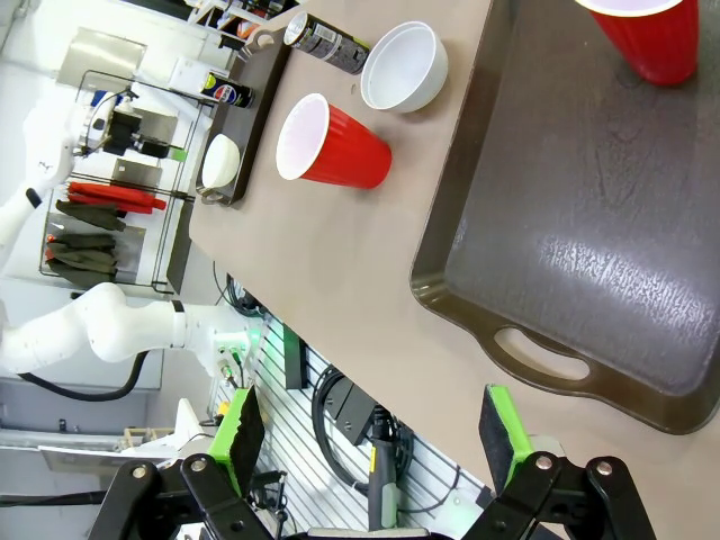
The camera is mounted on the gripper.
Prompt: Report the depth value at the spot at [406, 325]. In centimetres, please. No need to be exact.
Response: ~42 cm

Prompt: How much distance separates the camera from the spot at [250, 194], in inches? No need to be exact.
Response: ~30 in

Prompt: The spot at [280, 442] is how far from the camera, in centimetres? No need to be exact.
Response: ~84 cm

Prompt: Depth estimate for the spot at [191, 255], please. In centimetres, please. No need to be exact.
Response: ~360 cm

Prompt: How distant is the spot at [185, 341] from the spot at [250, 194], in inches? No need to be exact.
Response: ~15 in

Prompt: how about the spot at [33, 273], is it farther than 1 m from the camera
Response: Yes

